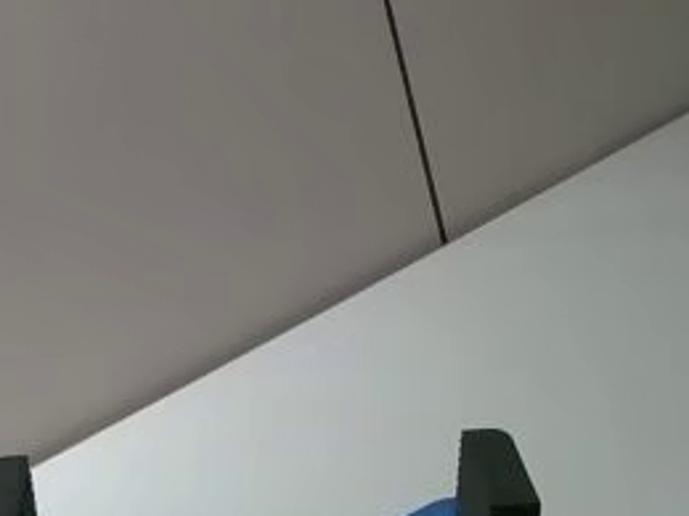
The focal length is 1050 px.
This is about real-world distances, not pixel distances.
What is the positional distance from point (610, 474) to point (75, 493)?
0.830 feet

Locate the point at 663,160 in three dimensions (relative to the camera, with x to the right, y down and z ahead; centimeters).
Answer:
(20.6, -6.6, 71.5)

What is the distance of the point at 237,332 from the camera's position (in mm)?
616

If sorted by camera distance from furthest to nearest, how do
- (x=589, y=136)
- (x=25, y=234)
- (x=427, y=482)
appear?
(x=589, y=136) > (x=25, y=234) > (x=427, y=482)

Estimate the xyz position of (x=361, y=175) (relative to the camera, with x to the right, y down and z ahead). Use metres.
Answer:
(0.010, -0.050, 0.637)

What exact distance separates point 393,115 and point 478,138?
0.069m

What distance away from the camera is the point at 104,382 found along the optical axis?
575 millimetres

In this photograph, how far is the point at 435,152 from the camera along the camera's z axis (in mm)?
664

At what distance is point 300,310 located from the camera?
2.089 ft

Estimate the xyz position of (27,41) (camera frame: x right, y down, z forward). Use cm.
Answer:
(-15.8, -10.8, 50.0)

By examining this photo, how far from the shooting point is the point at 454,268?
0.650 metres

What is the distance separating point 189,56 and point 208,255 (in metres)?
0.114

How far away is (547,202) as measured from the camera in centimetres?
69.8

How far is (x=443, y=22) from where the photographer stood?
642 mm

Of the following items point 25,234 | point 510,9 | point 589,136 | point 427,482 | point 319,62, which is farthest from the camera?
point 589,136

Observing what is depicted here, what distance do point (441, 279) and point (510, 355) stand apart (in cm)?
9.6

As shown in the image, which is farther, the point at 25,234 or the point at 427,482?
the point at 25,234

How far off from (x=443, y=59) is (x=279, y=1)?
12.4cm

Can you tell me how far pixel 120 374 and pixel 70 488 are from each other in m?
0.072

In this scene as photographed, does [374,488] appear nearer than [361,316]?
Yes

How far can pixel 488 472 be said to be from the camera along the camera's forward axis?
0.577ft

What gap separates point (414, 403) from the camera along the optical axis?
538 millimetres

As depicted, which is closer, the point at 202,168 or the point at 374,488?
the point at 374,488
